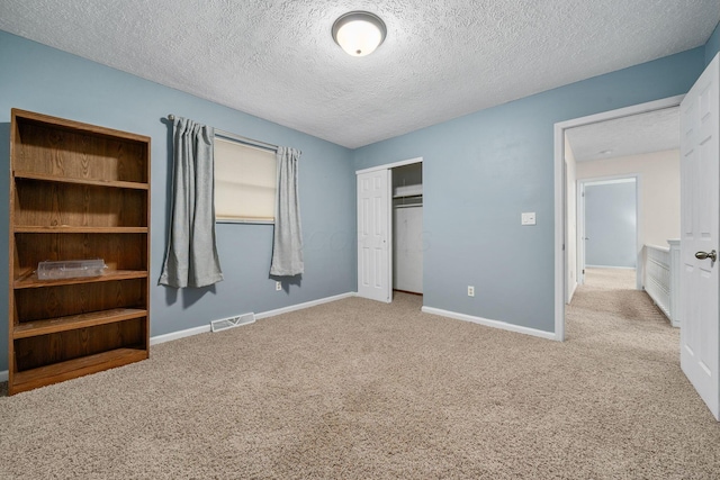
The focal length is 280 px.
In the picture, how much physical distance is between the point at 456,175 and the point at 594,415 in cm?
256

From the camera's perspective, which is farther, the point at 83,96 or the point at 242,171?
the point at 242,171

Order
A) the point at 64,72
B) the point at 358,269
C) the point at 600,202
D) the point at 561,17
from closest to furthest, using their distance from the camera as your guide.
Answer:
1. the point at 561,17
2. the point at 64,72
3. the point at 358,269
4. the point at 600,202

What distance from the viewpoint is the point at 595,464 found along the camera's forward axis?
4.05 feet

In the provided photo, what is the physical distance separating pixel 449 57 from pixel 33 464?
3.39 m

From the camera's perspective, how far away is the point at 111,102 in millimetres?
2400

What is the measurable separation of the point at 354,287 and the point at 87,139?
3566 millimetres

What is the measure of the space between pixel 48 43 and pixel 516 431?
13.0 ft

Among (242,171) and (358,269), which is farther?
(358,269)

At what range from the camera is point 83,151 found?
2.26 meters

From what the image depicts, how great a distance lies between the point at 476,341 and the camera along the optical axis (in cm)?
269

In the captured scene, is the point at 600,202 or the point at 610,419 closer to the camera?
the point at 610,419

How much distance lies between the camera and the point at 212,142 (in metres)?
2.91

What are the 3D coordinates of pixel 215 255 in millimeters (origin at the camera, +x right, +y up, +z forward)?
(-1504, -164, 2961)

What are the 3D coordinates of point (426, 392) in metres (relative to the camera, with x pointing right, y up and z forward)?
(0.42, -0.97, 1.80)

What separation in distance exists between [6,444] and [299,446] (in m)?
1.40

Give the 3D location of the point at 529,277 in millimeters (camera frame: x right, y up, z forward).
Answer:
(1733, -380, 2912)

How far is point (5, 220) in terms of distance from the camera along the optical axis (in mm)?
1953

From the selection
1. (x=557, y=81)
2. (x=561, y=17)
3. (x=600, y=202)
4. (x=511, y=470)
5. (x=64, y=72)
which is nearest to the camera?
(x=511, y=470)

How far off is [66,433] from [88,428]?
3.3 inches

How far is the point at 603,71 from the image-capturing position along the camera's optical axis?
2.44m

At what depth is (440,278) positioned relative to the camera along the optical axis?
361 centimetres

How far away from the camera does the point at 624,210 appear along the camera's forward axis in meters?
8.18
